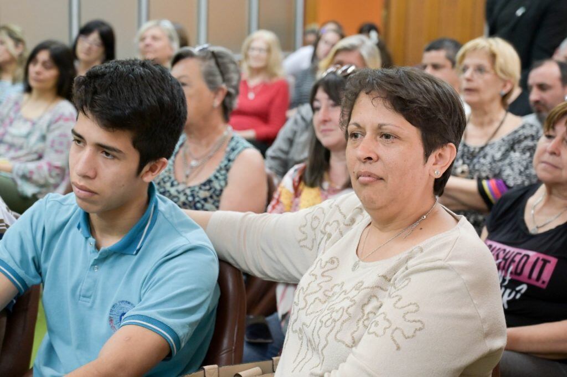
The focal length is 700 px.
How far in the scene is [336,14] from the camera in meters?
8.86

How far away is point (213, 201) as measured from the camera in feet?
8.20

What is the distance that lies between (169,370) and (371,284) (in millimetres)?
509

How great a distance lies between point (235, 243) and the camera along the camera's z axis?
5.44 feet

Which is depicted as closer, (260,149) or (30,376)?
(30,376)

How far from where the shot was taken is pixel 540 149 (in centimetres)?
207

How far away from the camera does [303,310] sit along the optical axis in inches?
54.9

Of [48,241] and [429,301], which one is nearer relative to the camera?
[429,301]

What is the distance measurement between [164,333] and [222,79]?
1.52 meters

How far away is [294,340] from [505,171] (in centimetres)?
164

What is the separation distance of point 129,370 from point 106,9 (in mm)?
5902

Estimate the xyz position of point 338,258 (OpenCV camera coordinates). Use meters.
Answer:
(0.11, 0.14, 1.44)

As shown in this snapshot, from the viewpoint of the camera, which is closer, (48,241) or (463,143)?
(48,241)

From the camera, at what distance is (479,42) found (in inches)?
127

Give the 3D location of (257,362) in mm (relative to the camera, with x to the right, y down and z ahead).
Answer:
(-55, 371, 1501)

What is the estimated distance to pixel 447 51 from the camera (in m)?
4.11

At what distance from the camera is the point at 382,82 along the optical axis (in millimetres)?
1329

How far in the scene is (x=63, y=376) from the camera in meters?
1.41

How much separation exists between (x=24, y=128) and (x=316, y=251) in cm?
258

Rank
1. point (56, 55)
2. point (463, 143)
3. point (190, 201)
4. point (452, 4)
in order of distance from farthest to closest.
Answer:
1. point (452, 4)
2. point (56, 55)
3. point (463, 143)
4. point (190, 201)

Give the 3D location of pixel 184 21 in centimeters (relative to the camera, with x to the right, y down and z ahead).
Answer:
(-103, -174, 736)

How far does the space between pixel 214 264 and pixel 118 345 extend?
0.87 ft

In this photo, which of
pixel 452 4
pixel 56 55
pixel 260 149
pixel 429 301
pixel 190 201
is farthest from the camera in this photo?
pixel 452 4
